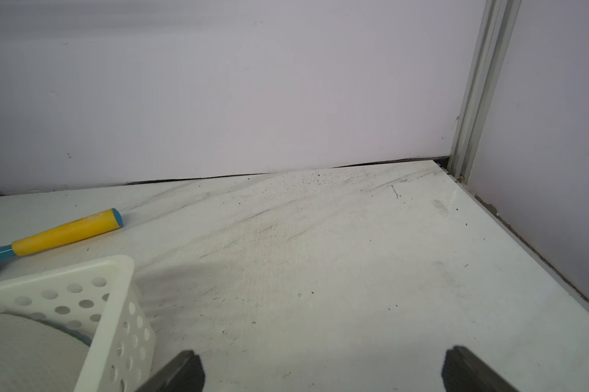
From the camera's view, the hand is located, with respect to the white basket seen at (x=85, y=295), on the right.
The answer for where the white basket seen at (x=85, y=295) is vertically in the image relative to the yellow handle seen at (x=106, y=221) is down.
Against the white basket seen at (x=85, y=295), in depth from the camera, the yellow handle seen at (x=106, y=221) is farther.
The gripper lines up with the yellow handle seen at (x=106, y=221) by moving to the left.
